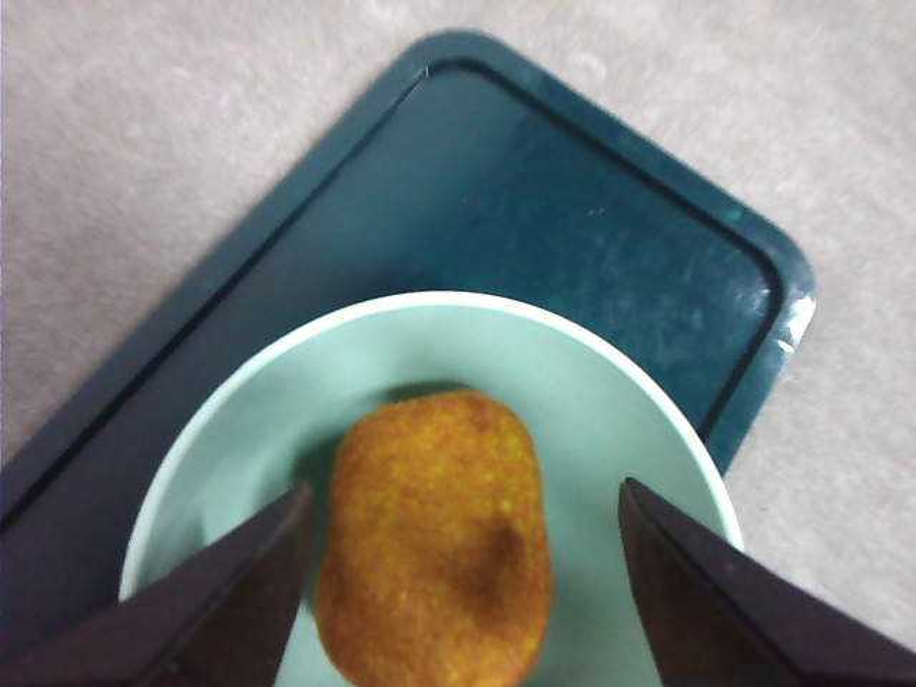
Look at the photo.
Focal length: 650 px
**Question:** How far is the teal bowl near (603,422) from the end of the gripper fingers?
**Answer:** about 0.050 metres

